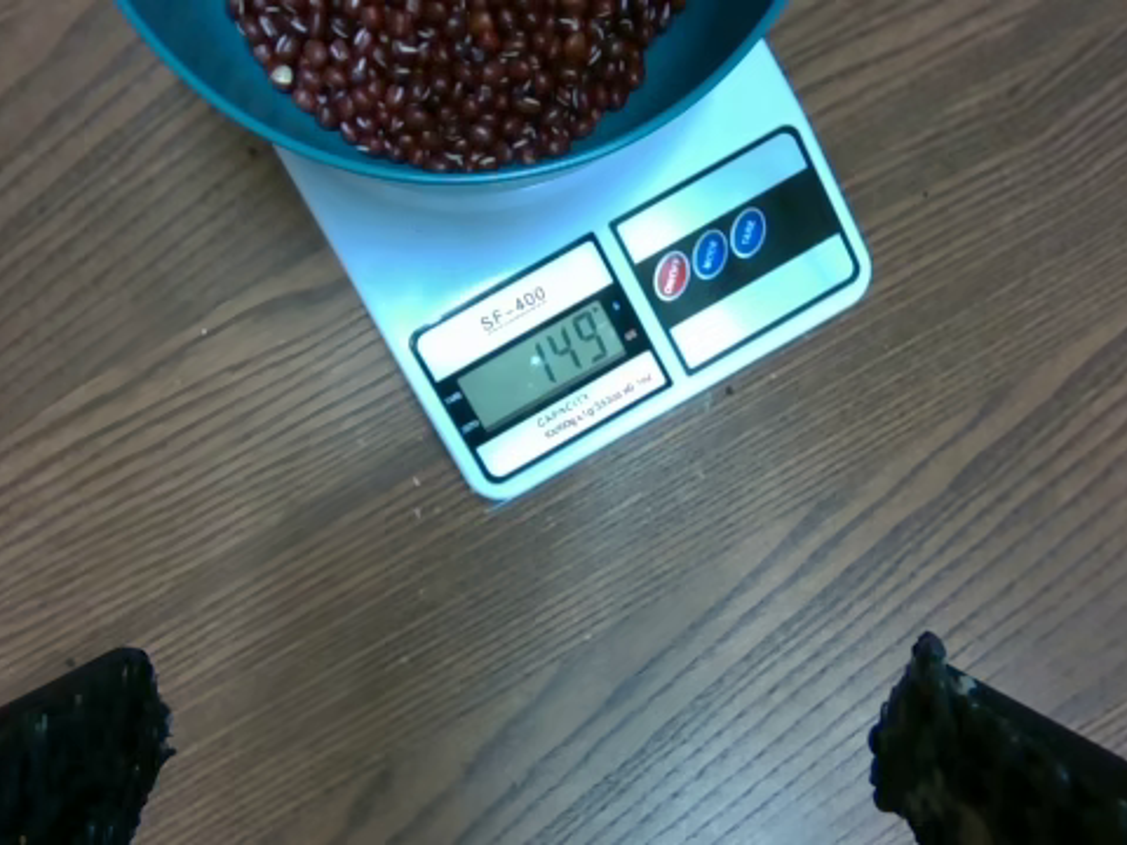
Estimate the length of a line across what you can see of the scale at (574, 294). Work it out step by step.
Physical span ≈ 15.1 cm
Opposite edges: (383, 332), (795, 99)
Apparent span = √((795 − 383)² + (332 − 99)²) = 473 px
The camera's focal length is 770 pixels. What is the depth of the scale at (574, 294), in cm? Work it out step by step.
Depth = focal length × physical span ÷ apparent span = 770 × 15.1 ÷ 473 = 24.6 cm
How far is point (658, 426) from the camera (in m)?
0.263
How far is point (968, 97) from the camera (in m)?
0.266
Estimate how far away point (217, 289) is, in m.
0.255
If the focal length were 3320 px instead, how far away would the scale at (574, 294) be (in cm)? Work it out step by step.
Depth = focal length × physical span ÷ apparent span = 3320 × 15.1 ÷ 473 = 106.0 cm
